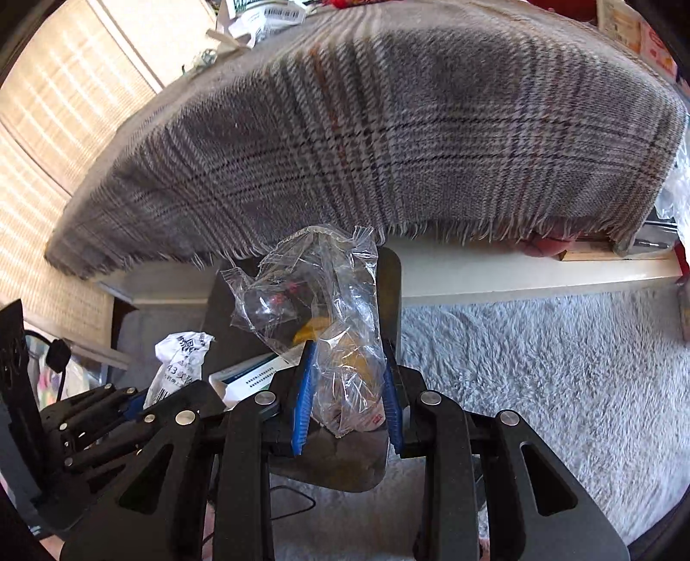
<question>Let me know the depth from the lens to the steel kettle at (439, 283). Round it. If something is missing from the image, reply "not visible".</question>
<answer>not visible</answer>
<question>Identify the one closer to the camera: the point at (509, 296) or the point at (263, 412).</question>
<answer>It's the point at (263, 412).</answer>
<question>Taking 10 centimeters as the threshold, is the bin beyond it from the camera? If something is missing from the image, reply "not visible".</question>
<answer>yes</answer>
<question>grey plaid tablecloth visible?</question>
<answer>yes</answer>
